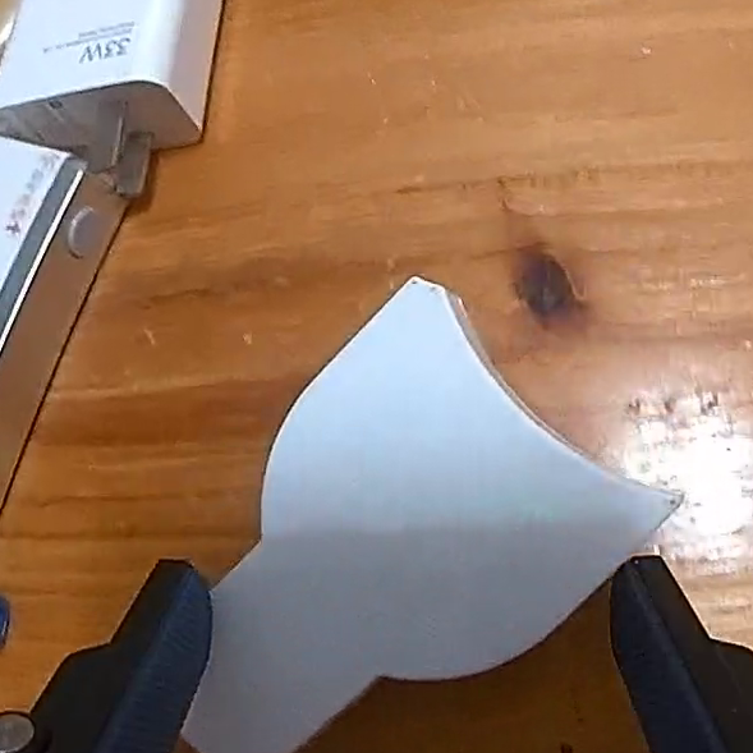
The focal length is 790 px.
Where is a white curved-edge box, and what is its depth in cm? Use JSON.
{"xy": [419, 503], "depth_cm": 12.1}
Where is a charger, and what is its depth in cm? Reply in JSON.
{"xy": [124, 26], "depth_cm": 14.5}
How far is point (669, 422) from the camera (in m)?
0.136
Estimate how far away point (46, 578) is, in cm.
14.6
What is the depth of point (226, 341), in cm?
15.2
